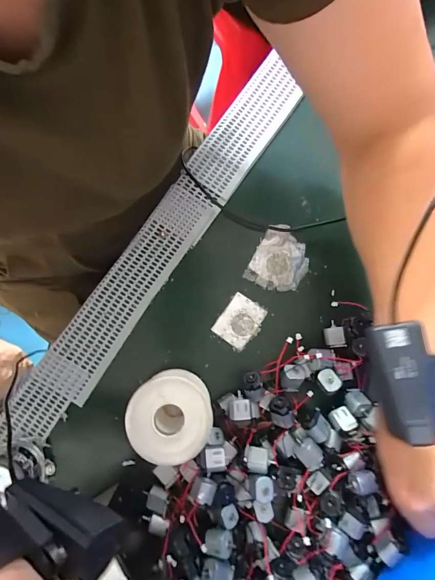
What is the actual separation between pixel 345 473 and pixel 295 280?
17.9 cm

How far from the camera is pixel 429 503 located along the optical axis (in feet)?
0.75

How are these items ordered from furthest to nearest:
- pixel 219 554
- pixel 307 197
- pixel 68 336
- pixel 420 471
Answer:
pixel 307 197 → pixel 68 336 → pixel 219 554 → pixel 420 471

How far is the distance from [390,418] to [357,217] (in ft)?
0.50

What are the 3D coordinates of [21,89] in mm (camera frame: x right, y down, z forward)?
(-102, -104, 180)

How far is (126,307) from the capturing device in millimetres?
334

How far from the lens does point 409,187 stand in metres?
0.24

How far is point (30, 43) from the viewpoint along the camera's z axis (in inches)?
6.45

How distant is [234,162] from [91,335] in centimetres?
22.4

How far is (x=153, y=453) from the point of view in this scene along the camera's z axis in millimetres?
255

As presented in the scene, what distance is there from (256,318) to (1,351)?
84.8 centimetres

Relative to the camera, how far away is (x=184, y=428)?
0.26 metres

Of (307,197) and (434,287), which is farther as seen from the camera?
(307,197)

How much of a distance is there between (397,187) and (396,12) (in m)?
0.11

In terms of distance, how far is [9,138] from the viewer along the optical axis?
19.4cm

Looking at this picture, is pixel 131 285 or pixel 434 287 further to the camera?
pixel 131 285

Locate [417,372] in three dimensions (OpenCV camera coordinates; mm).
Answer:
(120, 49, 207)

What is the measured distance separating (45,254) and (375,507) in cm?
42.9

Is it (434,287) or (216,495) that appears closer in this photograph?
(434,287)

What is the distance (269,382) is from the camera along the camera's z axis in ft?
1.04

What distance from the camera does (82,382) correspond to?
322 millimetres

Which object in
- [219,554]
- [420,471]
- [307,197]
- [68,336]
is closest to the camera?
[420,471]

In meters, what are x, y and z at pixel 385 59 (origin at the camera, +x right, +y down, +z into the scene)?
(0.110, -0.152, 0.228)
